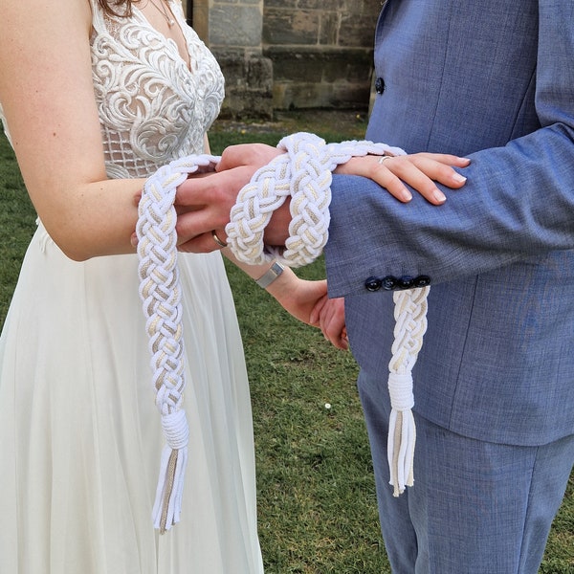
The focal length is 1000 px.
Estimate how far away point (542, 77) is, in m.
1.145
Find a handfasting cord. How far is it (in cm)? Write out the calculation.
Pixel: (251, 248)
Endpoints: (167, 529), (279, 142)
Apparent size = sqrt((279 - 167)**2 + (529 - 142)**2) = 403 px
Actual size ~ 48.1 cm
Distance from the camera = focal length * actual size / apparent size = 1000 * 48.1 / 403 = 119.4 cm
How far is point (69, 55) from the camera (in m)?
1.270
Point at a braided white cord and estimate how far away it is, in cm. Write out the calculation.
Pixel: (165, 324)
Endpoints: (165, 166), (167, 528)
Apparent size = sqrt((167 - 165)**2 + (528 - 166)**2) = 362 px
Actual size ~ 44.8 cm
Distance from the camera = focal length * actual size / apparent size = 1000 * 44.8 / 362 = 123.8 cm
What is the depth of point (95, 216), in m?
1.255
